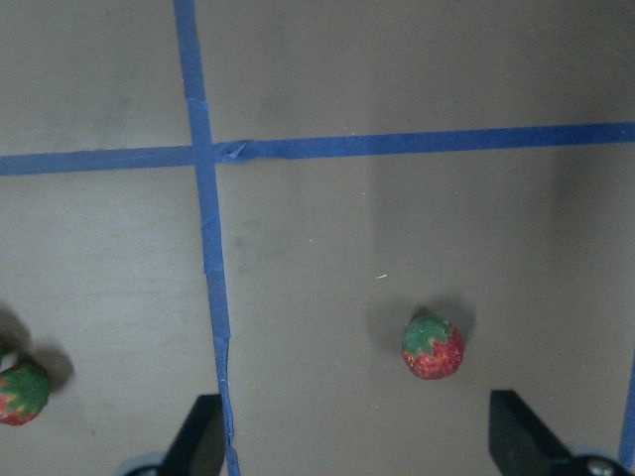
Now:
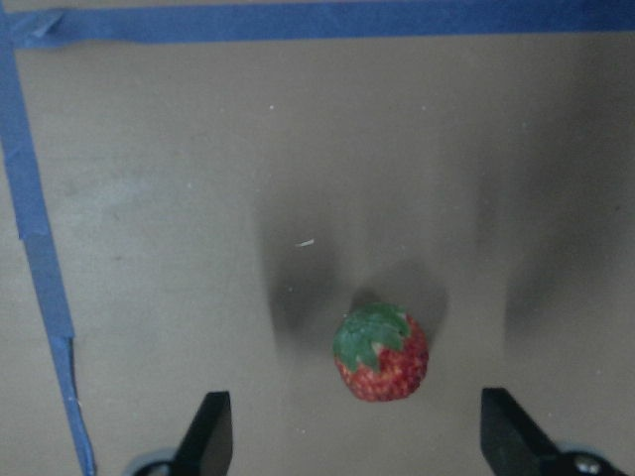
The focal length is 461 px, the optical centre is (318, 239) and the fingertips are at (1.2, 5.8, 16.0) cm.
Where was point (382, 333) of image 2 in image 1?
[434, 333]
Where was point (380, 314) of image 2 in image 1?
[432, 321]
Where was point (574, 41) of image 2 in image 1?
[551, 151]
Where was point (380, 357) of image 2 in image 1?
[433, 347]
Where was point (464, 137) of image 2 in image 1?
[483, 209]
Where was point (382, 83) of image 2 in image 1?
[430, 179]
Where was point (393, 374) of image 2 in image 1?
[441, 358]
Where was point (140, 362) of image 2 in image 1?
[271, 355]
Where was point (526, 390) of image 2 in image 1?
[532, 378]
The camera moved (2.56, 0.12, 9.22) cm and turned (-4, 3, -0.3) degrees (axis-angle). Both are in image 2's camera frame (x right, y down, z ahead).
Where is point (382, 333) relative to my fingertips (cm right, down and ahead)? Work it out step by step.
Same point in image 1: (434, 333)
Lens distortion: small
With the camera's turn undone = (434, 333) rotated by (4, -3, 0.3) degrees = (407, 300)
Disparity in y = 300 - 333 = -33 px
Pixels from centre = 300 - 239 = 61 px
Depth = (focal length · move down - pixels from centre · move ahead) / disparity = (461 · 0.12 - 61 · 9.22) / (-33) = (55.32 - 562.42) / (-33) = -507.1 / (-33) = 15.4 cm
Right of the camera = (x - centre x) · depth / focal length = (382 - 318) · 15.4 / 461 = 2.1 cm
Down from the camera = (y - centre y) · depth / focal length = (333 - 239) · 15.4 / 461 = 3.1 cm
From the fingertips = (right, down, depth) - fingertips = (2.1, 3.1, 15.4) - (1.2, 5.8, 16.0) = (0.9, -2.7, -0.6) cm
If I closed now, would that point be between the fingertips? no
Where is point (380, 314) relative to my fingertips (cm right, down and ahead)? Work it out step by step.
Same point in image 1: (432, 321)
Lens distortion: small
With the camera's turn undone = (432, 321) rotated by (4, -3, 0.3) degrees = (405, 288)
Disparity in y = 288 - 314 = -26 px
Pixels from centre = 288 - 239 = 49 px
Depth = (focal length · move down - pixels from centre · move ahead) / disparity = (461 · 0.12 - 49 · 9.22) / (-26) = (55.32 - 451.78) / (-26) = -396.46 / (-26) = 15.2 cm
Right of the camera = (x - centre x) · depth / focal length = (380 - 318) · 15.2 / 461 = 2.0 cm
Down from the camera = (y - centre y) · depth / focal length = (314 - 239) · 15.2 / 461 = 2.5 cm
From the fingertips = (right, down, depth) - fingertips = (2.0, 2.5, 15.2) - (1.2, 5.8, 16.0) = (0.8, -3.3, -0.8) cm
If I closed now, would that point be between the fingertips? no
